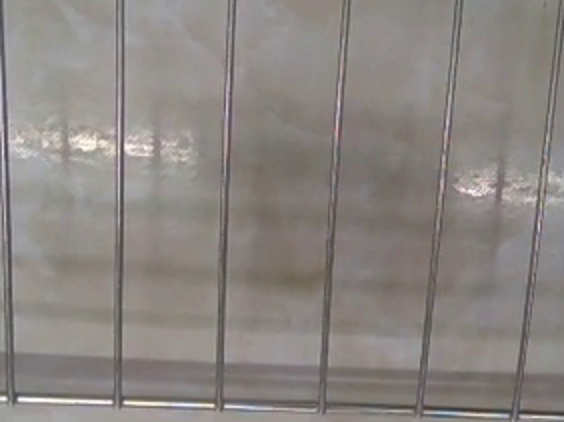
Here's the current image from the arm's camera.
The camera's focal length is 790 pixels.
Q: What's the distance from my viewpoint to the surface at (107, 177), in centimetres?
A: That's 25.1 cm.
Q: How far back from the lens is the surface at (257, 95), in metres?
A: The surface at (257, 95) sits about 0.244 m away.
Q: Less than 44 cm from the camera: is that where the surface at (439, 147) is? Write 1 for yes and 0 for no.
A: 1
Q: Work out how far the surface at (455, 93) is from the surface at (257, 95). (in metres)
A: Somewhere around 0.061 m.
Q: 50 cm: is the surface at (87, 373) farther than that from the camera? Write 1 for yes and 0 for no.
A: 0
